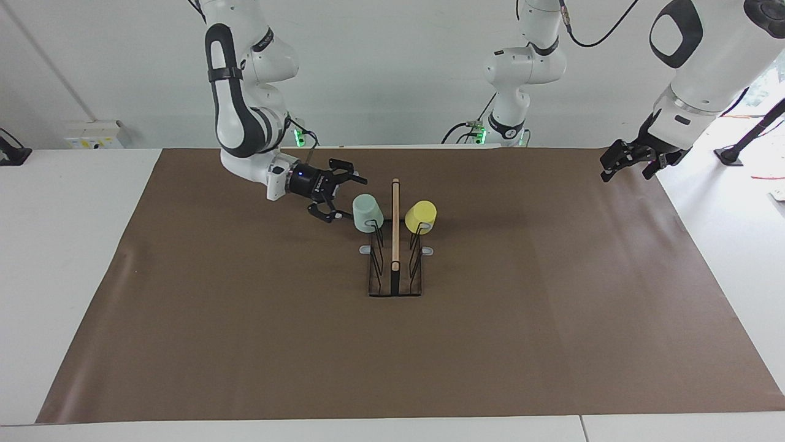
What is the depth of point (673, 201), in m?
1.143
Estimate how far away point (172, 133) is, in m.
1.927
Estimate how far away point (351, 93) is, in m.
1.781
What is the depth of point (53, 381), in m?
0.810
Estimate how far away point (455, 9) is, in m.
1.494
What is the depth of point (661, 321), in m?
0.920
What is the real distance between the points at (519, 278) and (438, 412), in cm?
39.3
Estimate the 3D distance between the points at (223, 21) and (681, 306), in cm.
123.6
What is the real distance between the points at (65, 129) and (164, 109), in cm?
51.2
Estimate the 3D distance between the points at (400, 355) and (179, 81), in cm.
158.8
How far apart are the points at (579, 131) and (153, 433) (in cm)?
217.7
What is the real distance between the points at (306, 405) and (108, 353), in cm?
47.2
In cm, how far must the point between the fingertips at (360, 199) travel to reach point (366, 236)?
18.1
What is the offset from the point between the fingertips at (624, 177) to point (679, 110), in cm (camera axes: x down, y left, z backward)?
-8.1, 3.2, 18.9
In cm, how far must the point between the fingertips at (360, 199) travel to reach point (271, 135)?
24.2
